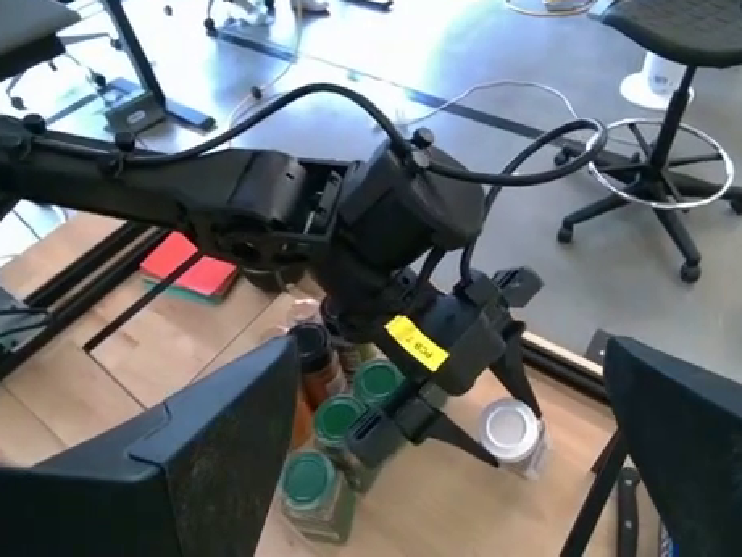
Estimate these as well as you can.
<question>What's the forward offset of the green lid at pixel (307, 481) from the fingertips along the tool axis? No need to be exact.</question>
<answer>Around 21 cm to go.</answer>
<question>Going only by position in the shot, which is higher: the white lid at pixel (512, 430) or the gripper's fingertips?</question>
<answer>The gripper's fingertips are higher in the shot.</answer>
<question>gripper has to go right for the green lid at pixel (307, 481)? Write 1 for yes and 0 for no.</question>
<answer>0</answer>
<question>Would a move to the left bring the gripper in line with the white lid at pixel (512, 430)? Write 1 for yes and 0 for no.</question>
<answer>0</answer>
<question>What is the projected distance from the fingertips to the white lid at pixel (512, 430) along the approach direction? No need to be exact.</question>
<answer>Estimated 23 cm.</answer>
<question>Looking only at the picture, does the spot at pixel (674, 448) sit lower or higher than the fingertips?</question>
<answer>In the picture, the spot at pixel (674, 448) appears lower than the fingertips.</answer>
